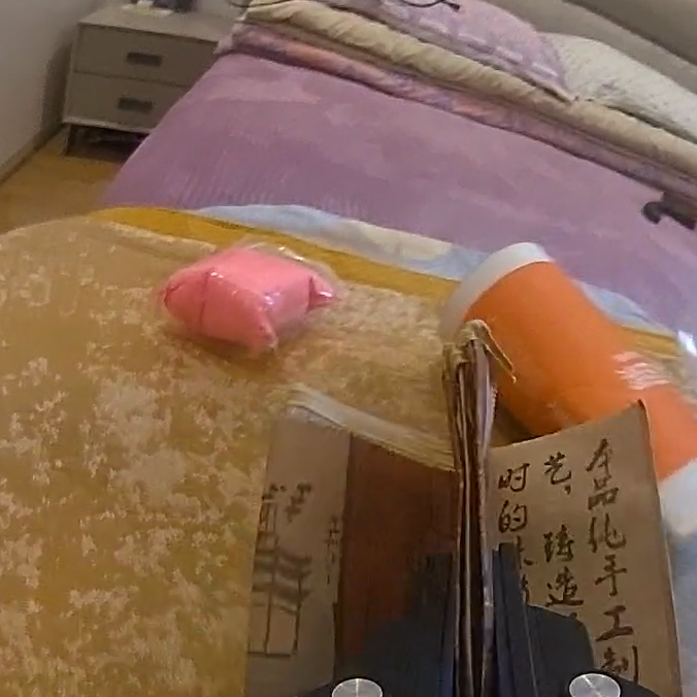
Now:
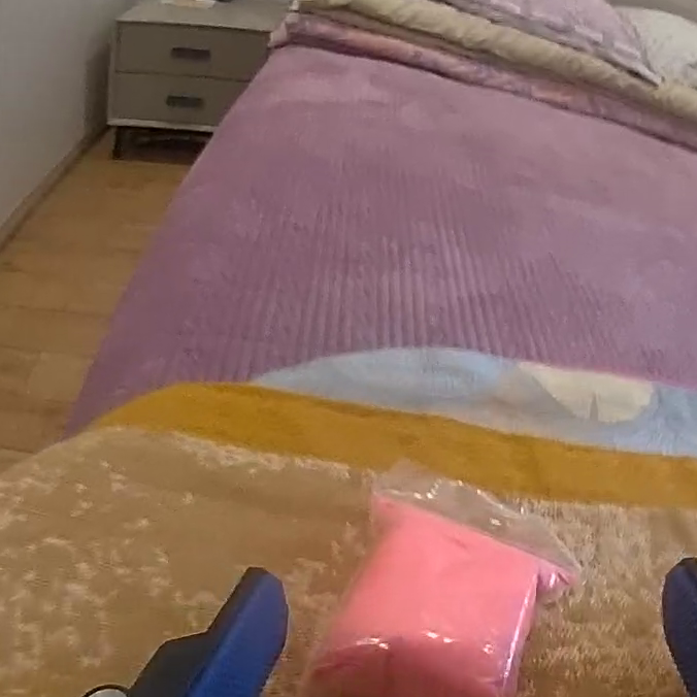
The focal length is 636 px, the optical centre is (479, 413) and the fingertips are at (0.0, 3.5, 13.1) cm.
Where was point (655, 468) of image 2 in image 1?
[434, 282]
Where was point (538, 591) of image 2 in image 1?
[312, 290]
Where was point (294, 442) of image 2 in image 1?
[183, 232]
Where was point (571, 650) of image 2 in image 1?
[337, 342]
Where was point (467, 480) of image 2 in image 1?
[283, 249]
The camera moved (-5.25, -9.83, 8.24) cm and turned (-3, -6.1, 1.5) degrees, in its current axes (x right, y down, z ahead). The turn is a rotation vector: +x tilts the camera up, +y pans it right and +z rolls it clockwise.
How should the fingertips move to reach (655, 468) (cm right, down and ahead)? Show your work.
Match in image 1: (434, 282)
Lens distortion: small
Without the rotation = (434, 282) rotated by (3, 6.1, -1.5) degrees = (498, 248)
Shift in y = 248 − 468 = -220 px
Pixels from centre = 248 − 413 = -165 px
Depth = (focal length × move down − pixels from centre × move ahead) ÷ shift = (636 × (-9.83) − (-165) × 8.24) ÷ (-220) = (-6251.88 − (-1359.6)) ÷ (-220) = -4892.28 ÷ (-220) = 22.2 cm
Right of the camera ≈ 6.3 cm
Down from the camera ≈ 2.0 cm
From the fingertips = (right, down, depth) − fingertips = (6.3, 2.0, 22.2) − (0.0, 3.5, 13.1) = (6.3, -1.5, 9.1) cm
Between the fingers? no
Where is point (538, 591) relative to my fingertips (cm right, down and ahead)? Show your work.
Match in image 1: (312, 290)
Lens distortion: small
Without the rotation = (312, 290) rotated by (3, 6.1, -1.5) degrees = (378, 262)
Shift in y = 262 − 591 = -329 px
Pixels from centre = 262 − 413 = -151 px
Depth = (focal length × move down − pixels from centre × move ahead) ÷ shift = (636 × (-9.83) − (-151) × 8.24) ÷ (-329) = (-6251.88 − (-1244.24)) ÷ (-329) = -5007.64 ÷ (-329) = 15.2 cm
Right of the camera = (x − centre x) × depth ÷ focal length = (538 − 479) × 15.2 ÷ 636 = 1.4 cm
Down from the camera = (y − centre y) × depth ÷ focal length = (591 − 413) × 15.2 ÷ 636 = 4.3 cm
From the fingertips = (right, down, depth) − fingertips = (1.4, 4.3, 15.2) − (0.0, 3.5, 13.1) = (1.4, 0.8, 2.1) cm
Between the fingers? no
